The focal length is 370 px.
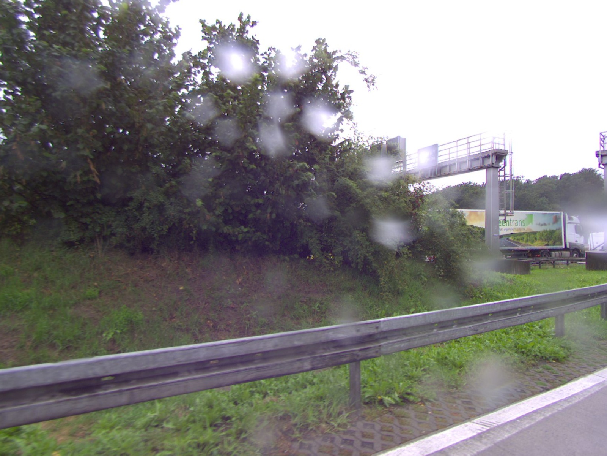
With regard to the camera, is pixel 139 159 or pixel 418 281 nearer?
pixel 139 159

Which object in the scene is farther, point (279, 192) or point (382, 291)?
point (382, 291)

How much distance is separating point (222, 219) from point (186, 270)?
4.71 ft

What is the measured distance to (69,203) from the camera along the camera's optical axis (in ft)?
19.1

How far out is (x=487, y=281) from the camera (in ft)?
31.1

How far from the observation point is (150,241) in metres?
6.45

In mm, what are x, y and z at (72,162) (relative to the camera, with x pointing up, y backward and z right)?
(964, -5606, -3560)

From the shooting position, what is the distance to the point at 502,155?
19.9 m

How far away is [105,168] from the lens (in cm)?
633

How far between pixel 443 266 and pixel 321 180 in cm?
406

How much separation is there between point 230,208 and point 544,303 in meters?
5.13

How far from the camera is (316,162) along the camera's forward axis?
7214 millimetres

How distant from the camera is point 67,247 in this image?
5.79 meters

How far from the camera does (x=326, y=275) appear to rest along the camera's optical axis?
754 cm

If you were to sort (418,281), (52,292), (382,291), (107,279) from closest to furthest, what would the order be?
(52,292), (107,279), (382,291), (418,281)

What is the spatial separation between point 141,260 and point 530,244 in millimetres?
31248

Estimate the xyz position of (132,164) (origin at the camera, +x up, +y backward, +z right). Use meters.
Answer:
(0.99, -5.94, -2.77)

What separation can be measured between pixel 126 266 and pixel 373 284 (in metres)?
4.64

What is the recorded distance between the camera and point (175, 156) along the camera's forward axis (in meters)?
6.68

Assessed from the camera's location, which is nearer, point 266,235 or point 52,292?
point 52,292

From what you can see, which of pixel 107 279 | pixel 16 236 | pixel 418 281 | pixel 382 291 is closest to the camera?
pixel 107 279

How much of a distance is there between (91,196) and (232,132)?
2.59 meters

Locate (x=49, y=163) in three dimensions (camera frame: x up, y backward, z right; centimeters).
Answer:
(102, -600, -421)
